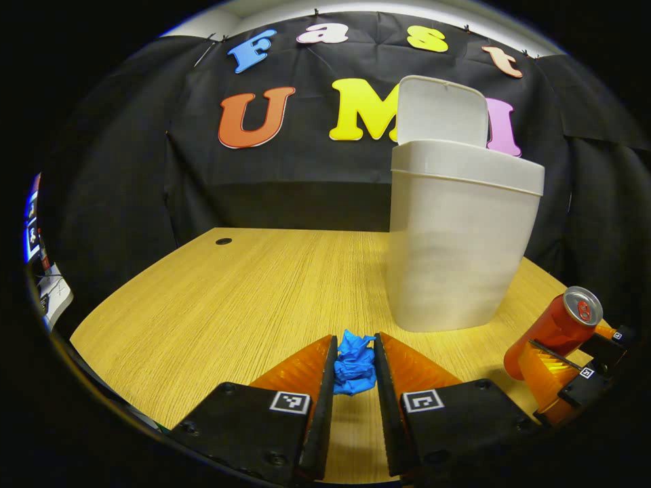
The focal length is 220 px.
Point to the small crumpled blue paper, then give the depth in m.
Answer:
(352, 362), 0.116 m

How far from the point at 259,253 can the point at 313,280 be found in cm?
20.0

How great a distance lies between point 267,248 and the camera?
58.0 cm

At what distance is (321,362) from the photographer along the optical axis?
107 mm

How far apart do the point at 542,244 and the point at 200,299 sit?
1.193 m

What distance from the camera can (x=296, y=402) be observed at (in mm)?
63

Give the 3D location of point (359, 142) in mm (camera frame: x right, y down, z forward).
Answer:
(98, -377, 633)

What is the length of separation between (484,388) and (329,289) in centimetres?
34.4

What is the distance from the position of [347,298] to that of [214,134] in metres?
0.764

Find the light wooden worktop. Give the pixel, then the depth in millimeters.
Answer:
(251, 292), 378 millimeters

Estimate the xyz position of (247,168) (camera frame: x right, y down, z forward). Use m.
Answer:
(-0.272, -0.290, 0.668)

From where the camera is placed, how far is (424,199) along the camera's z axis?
0.195 m

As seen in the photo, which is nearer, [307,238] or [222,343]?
[222,343]

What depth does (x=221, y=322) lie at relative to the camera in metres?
0.295

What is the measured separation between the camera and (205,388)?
0.174 metres

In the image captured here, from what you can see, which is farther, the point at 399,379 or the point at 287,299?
the point at 287,299

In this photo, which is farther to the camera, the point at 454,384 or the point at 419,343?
the point at 419,343

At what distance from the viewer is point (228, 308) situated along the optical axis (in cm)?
33.0

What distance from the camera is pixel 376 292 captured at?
375mm
